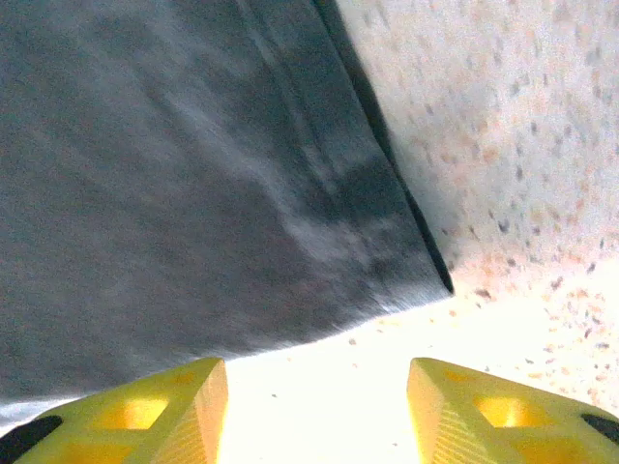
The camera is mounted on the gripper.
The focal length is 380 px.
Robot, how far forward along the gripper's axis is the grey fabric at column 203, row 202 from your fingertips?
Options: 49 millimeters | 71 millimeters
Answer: 71 millimeters
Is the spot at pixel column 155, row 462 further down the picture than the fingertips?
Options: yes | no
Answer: yes
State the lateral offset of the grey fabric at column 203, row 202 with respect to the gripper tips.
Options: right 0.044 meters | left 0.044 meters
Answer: left 0.044 meters
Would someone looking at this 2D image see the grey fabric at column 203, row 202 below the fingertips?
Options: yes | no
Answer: no
